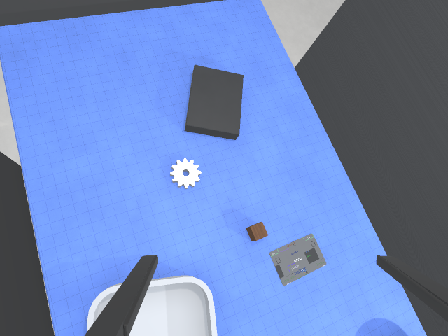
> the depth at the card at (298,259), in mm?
I'd say 451 millimeters.
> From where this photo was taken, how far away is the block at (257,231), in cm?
Around 42.7 centimeters.
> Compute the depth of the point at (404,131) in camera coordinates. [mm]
Roughly 724 millimeters from the viewpoint.
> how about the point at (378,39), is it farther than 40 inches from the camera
no
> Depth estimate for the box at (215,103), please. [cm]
Roughly 47.5 centimeters from the viewpoint.
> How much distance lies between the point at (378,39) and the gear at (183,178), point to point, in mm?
630 millimeters
